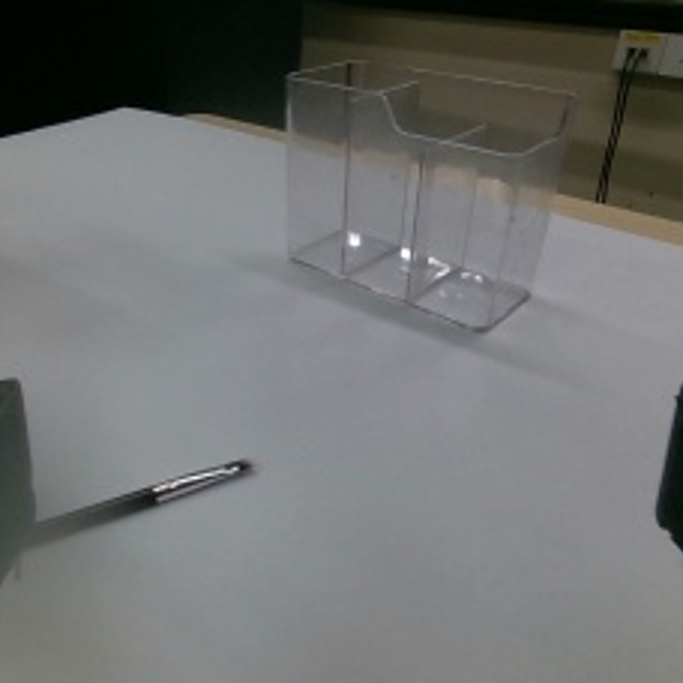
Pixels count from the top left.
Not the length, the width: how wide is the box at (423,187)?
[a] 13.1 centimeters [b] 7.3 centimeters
a
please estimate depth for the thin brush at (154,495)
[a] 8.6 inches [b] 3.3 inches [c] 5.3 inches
a
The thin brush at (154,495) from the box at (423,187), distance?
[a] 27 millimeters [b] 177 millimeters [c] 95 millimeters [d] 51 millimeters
b
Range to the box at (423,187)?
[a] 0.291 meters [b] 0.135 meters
a
